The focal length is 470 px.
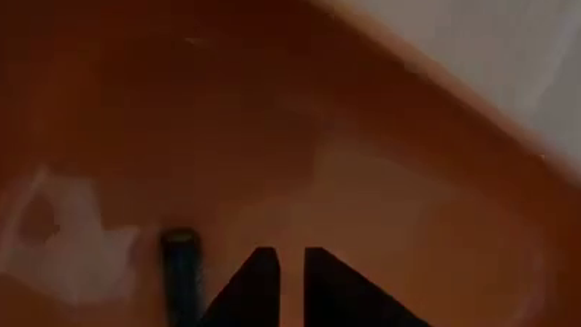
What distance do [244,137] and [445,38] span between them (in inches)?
2.61

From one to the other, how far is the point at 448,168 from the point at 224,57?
0.267 feet

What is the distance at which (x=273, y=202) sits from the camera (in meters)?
0.13

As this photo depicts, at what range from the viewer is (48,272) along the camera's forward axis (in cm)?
11.7

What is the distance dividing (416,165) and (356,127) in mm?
26

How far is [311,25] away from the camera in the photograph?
0.13m

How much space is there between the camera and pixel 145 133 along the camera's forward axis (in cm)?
11.7

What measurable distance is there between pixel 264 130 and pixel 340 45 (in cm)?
3.1

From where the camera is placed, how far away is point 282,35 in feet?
0.40

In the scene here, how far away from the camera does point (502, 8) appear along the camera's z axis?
0.15 m

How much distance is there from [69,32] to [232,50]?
0.04 metres

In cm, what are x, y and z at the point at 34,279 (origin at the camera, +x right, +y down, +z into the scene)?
(-6.7, 3.0, 11.6)

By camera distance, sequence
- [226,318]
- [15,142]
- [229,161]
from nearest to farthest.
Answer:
1. [226,318]
2. [15,142]
3. [229,161]

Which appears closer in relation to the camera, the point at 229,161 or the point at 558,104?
the point at 229,161

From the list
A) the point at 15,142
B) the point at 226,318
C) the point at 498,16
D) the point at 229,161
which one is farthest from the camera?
the point at 498,16

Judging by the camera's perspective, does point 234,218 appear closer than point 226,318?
No

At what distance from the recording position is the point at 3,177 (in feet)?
0.35

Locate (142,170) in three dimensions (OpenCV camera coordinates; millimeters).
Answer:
(-38, 2, 119)

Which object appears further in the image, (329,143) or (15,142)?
(329,143)

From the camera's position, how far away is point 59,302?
4.72 inches

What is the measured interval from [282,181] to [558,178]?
10.1 cm

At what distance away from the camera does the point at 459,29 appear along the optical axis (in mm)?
145

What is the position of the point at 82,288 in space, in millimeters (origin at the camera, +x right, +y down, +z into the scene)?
(-56, 34, 121)
